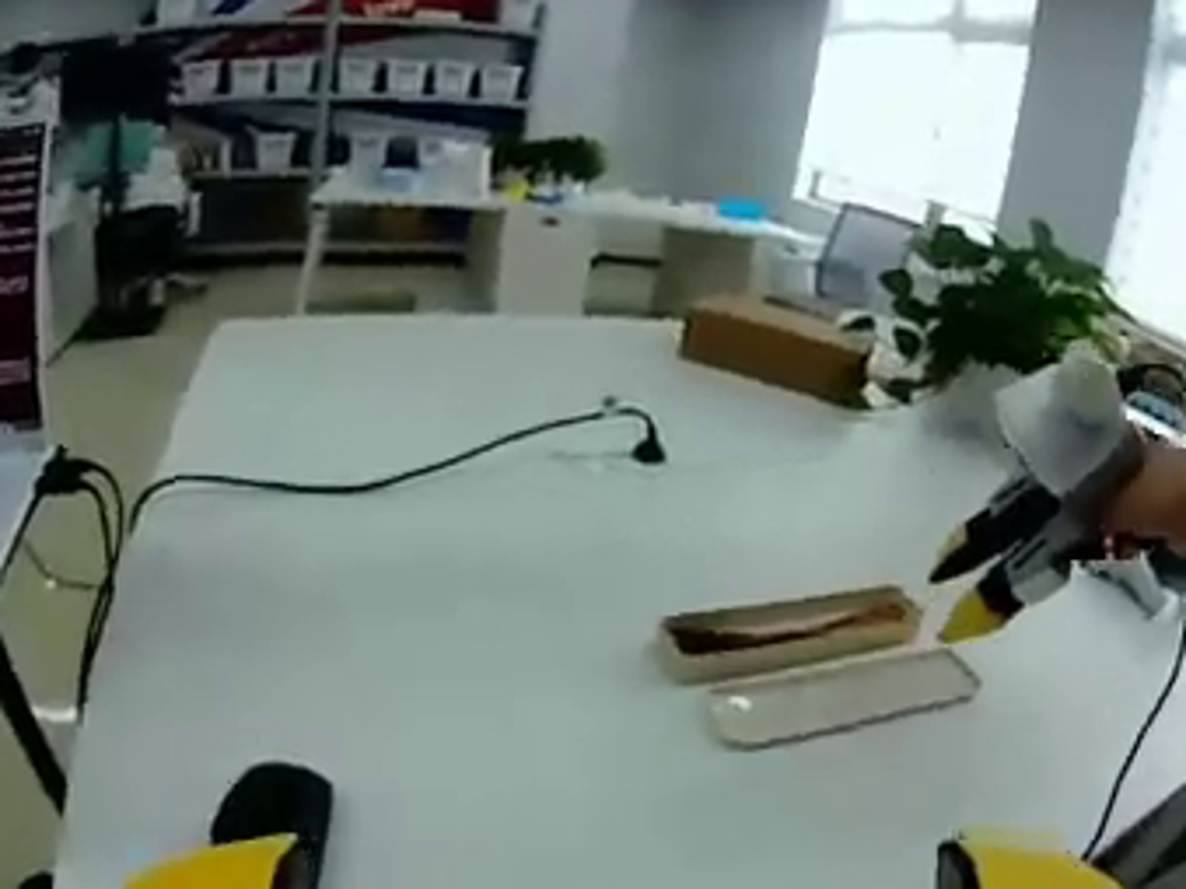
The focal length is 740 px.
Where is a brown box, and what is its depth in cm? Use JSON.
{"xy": [753, 337], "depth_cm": 116.1}
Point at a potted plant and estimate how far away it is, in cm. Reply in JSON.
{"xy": [984, 313], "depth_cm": 108.5}
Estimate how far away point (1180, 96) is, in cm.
205.1
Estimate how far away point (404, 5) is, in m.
4.57
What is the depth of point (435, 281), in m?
4.47
